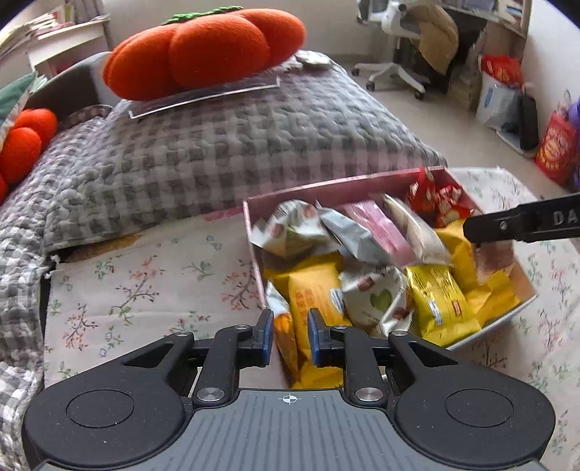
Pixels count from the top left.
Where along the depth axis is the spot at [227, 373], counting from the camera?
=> 2.8 inches
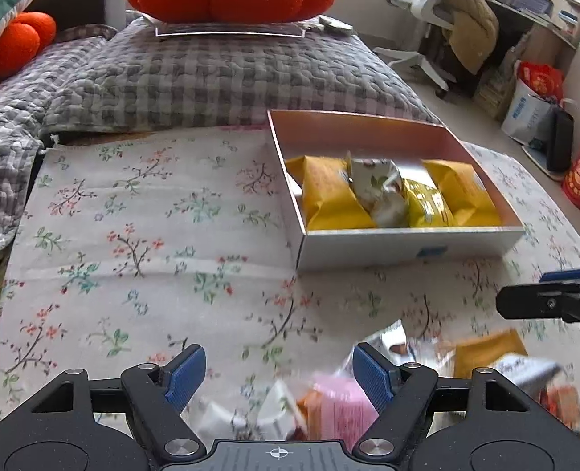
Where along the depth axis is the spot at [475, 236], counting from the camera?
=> 11.0 inches
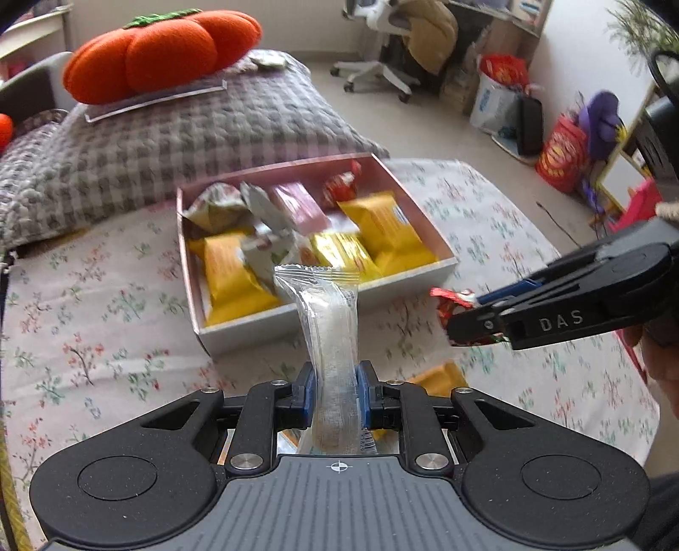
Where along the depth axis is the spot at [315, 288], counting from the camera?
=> 6.1 inches
